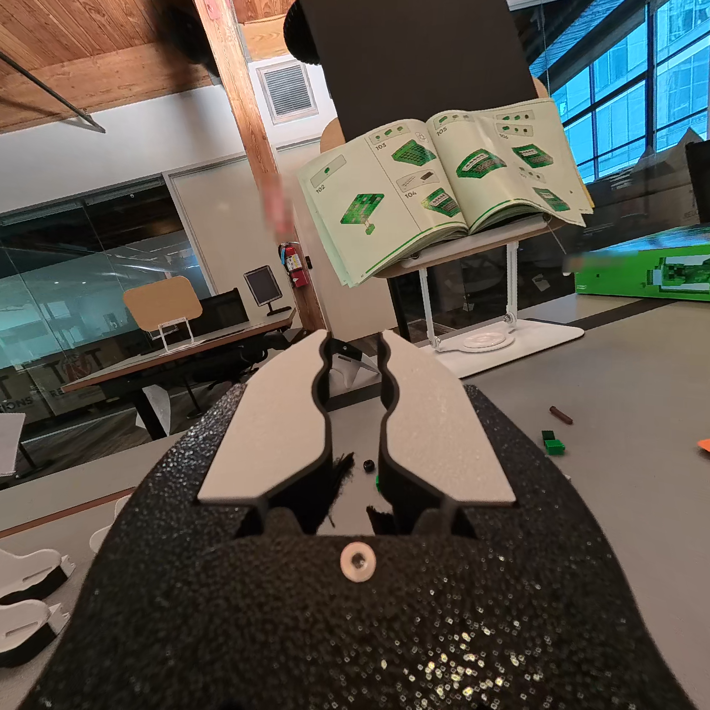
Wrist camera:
### Determine whether pixel 284,280 is located at a distance greater than 2 m from the camera. Return a boolean.
true

### Which is at a greater distance from the camera, pixel 495,615 or pixel 630,122? Tell me briefly.
In this photo, of pixel 495,615 and pixel 630,122, the more distant one is pixel 630,122.

### Compute the depth of pixel 313,68 in camera coordinates. In metres, please. Tell me briefly.
Pixel 313,68 has a depth from the camera of 3.19 m.

### Which is closer: pixel 669,347, pixel 311,273? Tell me briefly.
Comparing pixel 669,347 with pixel 311,273, the nearer to the camera is pixel 669,347.

